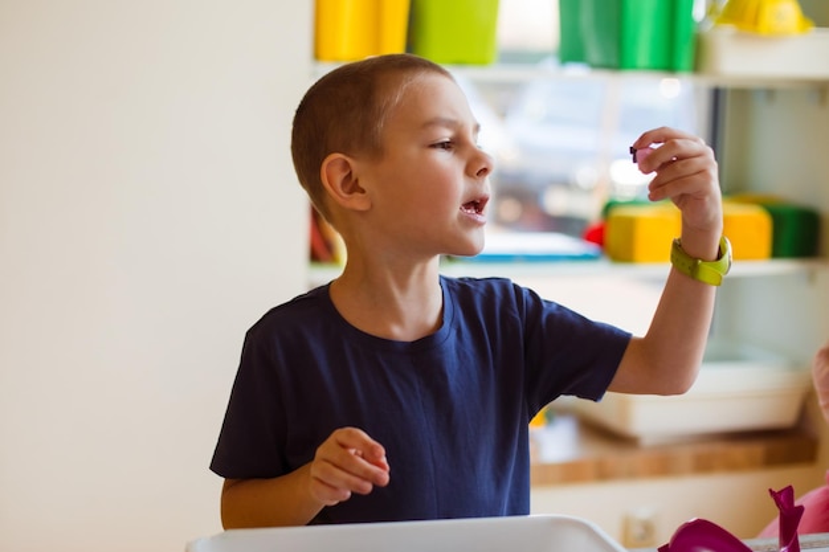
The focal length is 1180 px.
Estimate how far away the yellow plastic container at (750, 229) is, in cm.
259.2
